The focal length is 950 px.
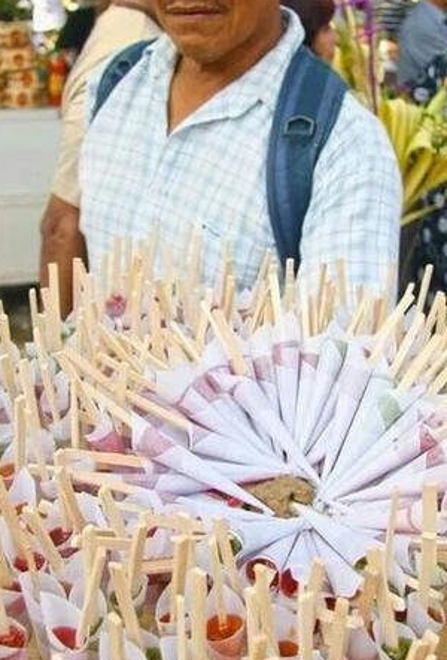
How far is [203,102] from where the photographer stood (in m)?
1.69

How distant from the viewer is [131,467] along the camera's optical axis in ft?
3.32

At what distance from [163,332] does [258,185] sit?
47cm

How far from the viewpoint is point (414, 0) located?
5.27 metres

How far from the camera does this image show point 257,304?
132 centimetres

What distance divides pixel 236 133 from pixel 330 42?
218 cm

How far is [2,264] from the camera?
17.3 ft

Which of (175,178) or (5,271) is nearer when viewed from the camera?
(175,178)

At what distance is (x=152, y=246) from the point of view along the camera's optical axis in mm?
1511

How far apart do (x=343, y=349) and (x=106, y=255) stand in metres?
0.52

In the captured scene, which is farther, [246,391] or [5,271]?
[5,271]

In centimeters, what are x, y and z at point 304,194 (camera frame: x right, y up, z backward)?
(13, 22, -154)

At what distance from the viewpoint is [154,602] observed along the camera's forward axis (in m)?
0.97

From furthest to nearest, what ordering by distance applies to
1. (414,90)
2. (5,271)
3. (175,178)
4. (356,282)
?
(5,271)
(414,90)
(175,178)
(356,282)

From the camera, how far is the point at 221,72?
1664mm

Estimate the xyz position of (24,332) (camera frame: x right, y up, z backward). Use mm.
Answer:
(-1040, -16, -4960)

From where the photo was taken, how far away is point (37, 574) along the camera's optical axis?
891 mm

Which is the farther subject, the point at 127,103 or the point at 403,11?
the point at 403,11

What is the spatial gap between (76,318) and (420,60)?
11.9 feet

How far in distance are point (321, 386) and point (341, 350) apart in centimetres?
6

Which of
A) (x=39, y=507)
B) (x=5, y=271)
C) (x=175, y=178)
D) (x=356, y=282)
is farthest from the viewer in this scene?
(x=5, y=271)

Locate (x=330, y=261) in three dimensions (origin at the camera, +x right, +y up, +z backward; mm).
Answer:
(163, 105, -1444)

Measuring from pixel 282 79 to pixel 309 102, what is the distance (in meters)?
0.08
